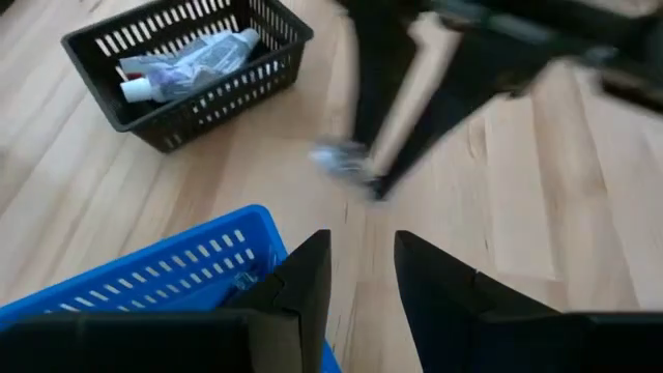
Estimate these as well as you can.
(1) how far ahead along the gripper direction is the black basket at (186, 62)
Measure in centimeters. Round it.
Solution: 20 centimeters
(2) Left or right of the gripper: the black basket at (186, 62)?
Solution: left
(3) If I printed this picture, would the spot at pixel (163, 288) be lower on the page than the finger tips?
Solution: yes
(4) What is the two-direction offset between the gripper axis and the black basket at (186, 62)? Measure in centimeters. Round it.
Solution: left 14 centimeters, up 6 centimeters
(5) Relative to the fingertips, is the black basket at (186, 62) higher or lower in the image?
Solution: higher
